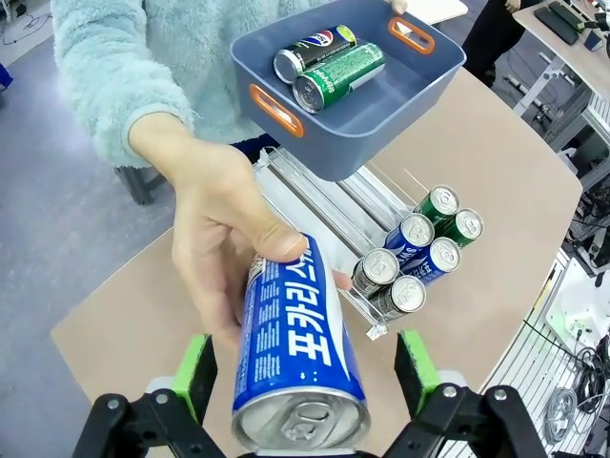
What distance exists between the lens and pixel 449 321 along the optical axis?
572 millimetres

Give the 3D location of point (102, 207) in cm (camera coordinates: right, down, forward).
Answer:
(-100.8, -12.1, 148.4)

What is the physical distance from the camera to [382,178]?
2.168 feet

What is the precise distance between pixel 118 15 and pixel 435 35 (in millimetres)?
420

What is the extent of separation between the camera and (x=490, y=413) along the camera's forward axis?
0.290 feet

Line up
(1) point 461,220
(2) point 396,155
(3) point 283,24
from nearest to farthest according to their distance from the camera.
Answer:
(3) point 283,24 → (1) point 461,220 → (2) point 396,155

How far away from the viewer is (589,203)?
1.574 m

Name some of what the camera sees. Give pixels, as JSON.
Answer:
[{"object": "can", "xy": [300, 358]}]

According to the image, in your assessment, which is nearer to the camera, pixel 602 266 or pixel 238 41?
pixel 238 41

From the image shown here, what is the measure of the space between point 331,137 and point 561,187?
78.6 centimetres

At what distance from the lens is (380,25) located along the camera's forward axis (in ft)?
1.481

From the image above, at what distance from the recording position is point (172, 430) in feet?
0.263

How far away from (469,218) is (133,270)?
559 millimetres

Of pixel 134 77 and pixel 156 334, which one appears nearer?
pixel 134 77

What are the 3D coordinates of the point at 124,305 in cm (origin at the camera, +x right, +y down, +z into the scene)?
(-30.8, 12.4, 51.5)

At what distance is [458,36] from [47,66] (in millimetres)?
3352

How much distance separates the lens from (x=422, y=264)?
0.481 meters

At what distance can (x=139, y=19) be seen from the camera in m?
0.333
